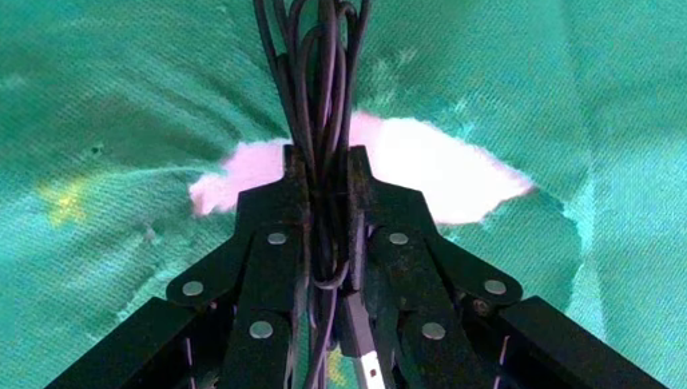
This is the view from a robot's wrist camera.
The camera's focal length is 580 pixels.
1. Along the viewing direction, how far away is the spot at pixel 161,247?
Estimated at 16.2 centimetres.
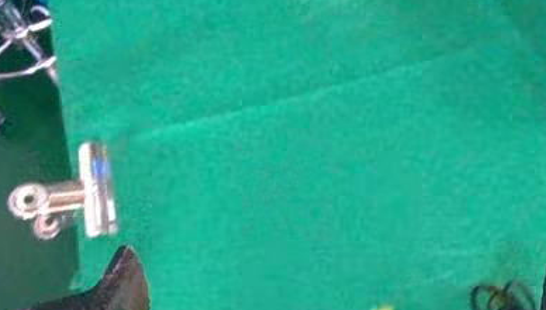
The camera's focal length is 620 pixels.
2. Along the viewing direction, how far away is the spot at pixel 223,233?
Estimated at 39.0 centimetres.
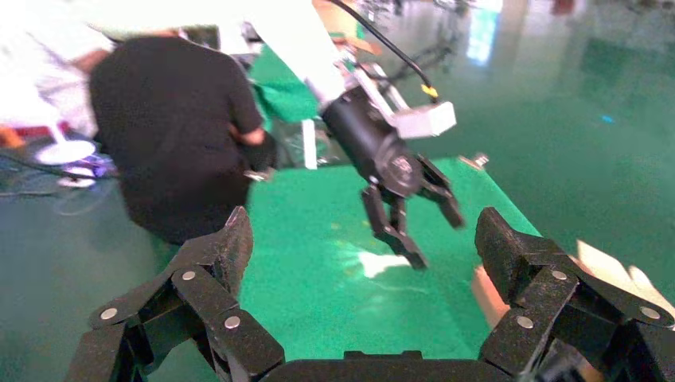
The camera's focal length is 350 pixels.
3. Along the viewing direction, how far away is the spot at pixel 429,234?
Estimated at 70.9 centimetres.
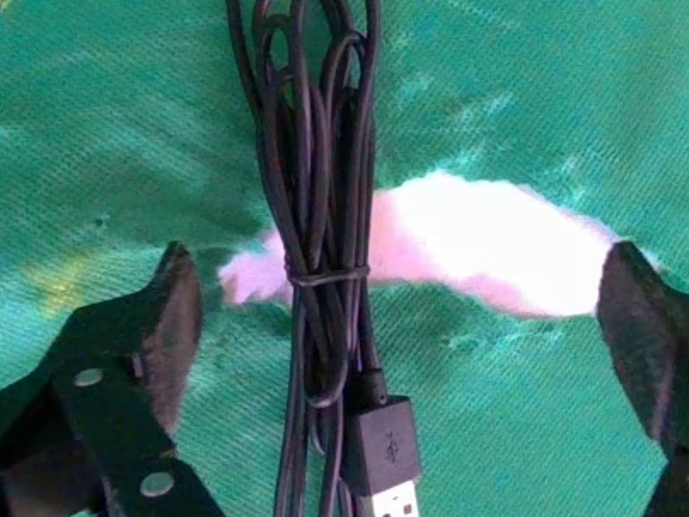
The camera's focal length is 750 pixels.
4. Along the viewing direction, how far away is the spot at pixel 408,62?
Estimated at 16.3 centimetres.
